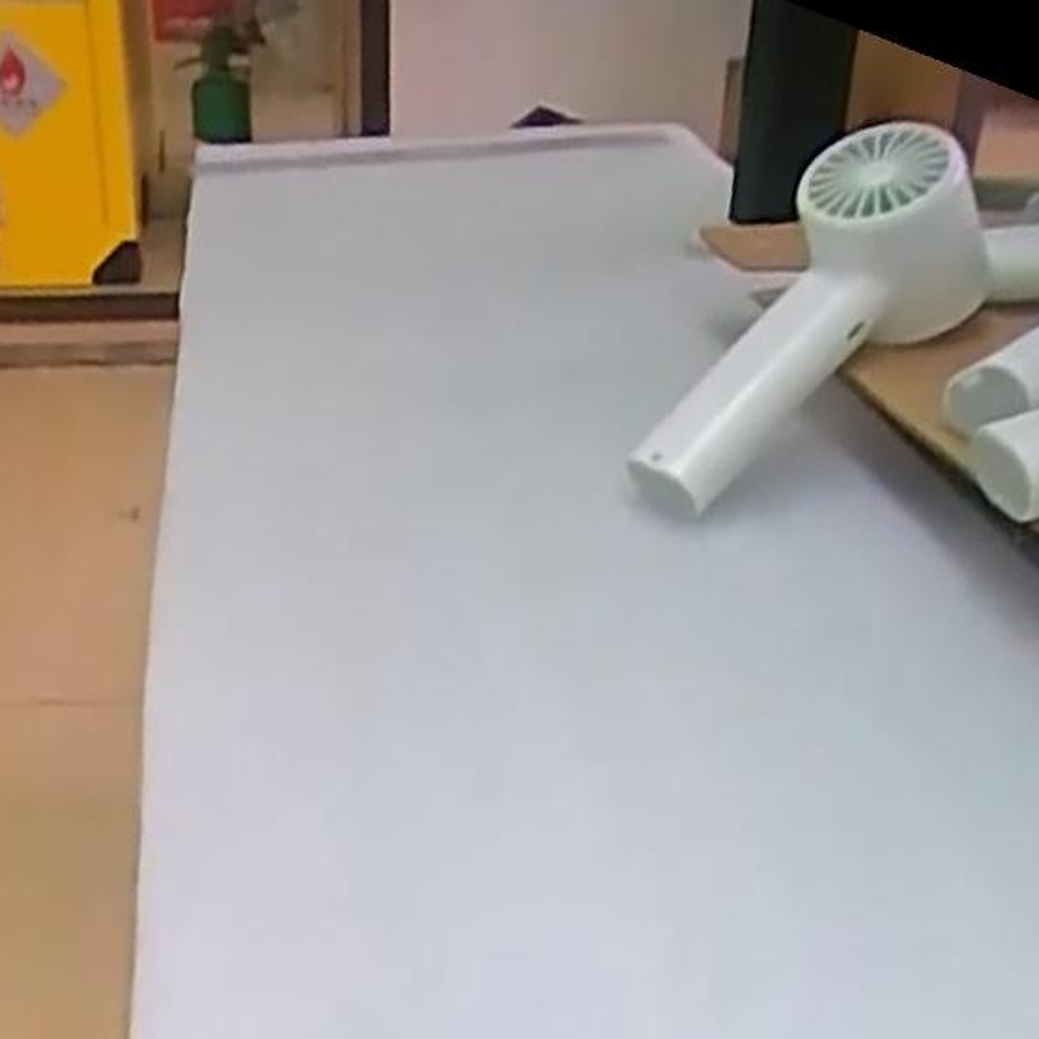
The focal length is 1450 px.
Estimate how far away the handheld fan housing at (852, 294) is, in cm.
55.0
